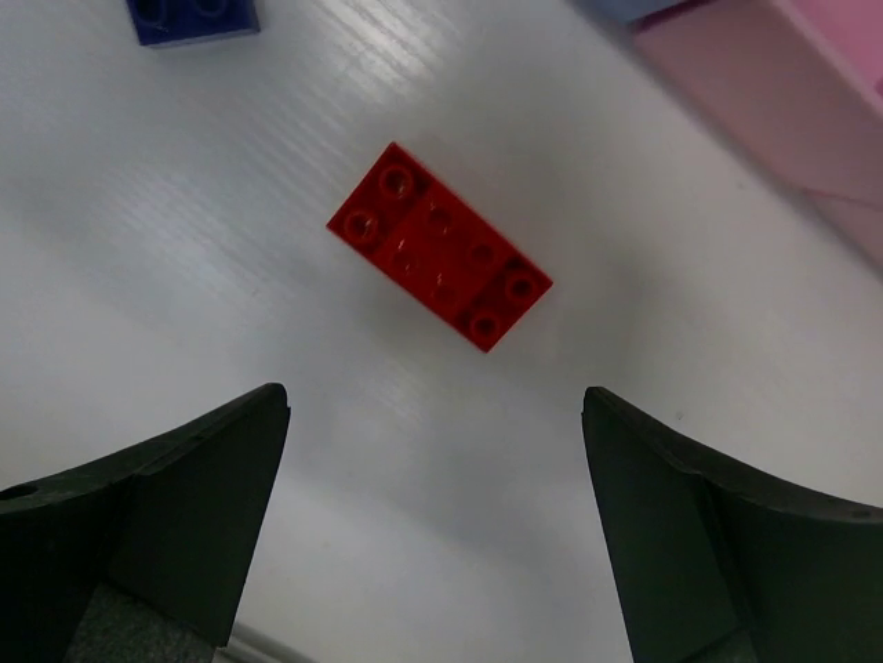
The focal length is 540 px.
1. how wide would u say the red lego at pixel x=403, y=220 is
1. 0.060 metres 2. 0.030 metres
2
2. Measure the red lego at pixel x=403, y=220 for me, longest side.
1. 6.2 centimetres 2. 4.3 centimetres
1
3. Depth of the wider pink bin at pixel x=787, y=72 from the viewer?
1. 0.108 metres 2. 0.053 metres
1
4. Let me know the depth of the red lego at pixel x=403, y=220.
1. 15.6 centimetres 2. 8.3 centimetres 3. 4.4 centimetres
1
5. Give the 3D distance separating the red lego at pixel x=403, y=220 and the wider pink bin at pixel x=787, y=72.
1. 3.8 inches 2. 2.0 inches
1
